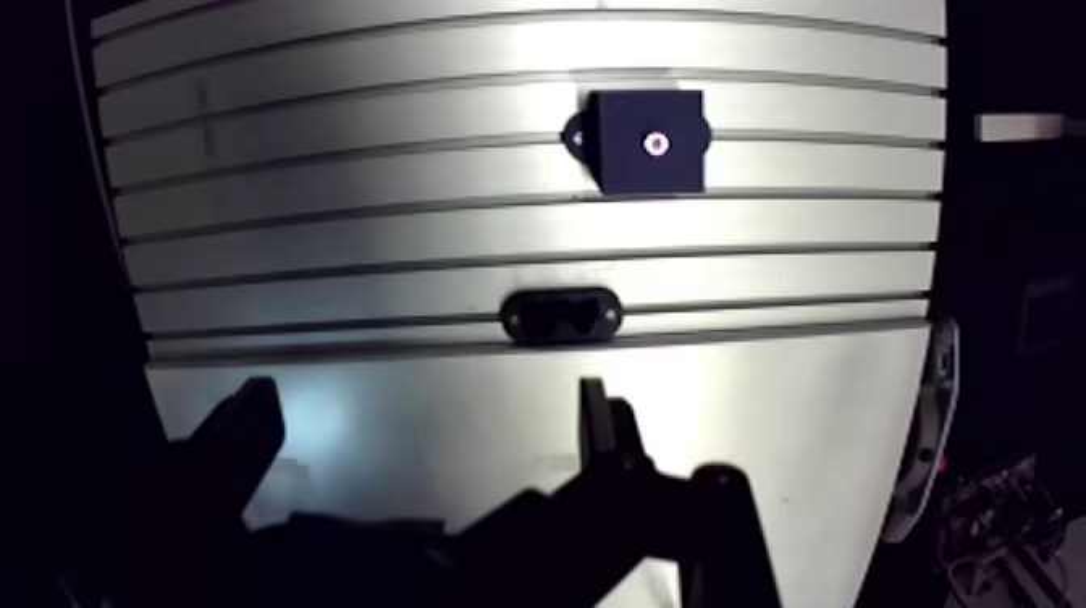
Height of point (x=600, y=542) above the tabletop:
0.412 m
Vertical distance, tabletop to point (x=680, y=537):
0.404 m
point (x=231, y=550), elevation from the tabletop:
0.426 m
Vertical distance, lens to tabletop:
0.500 m
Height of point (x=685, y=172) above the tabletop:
0.069 m
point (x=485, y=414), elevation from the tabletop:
0.000 m
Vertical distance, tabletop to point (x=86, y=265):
0.030 m
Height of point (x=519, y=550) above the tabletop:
0.424 m
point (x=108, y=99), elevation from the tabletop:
0.000 m
